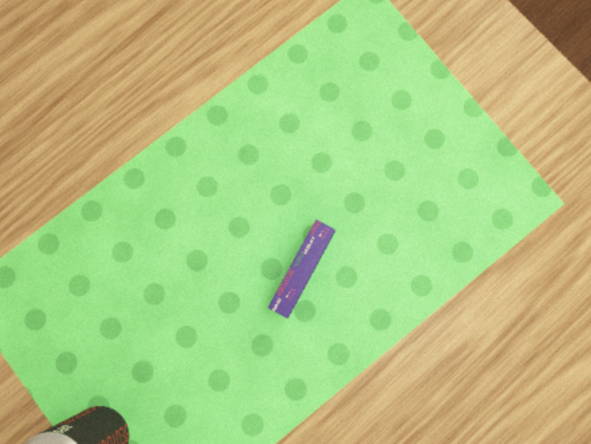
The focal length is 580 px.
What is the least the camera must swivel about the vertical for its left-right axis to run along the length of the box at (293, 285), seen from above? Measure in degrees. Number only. 61
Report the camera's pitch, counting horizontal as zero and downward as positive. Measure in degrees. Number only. 83
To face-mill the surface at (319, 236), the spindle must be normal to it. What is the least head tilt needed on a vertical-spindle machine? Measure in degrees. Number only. 0
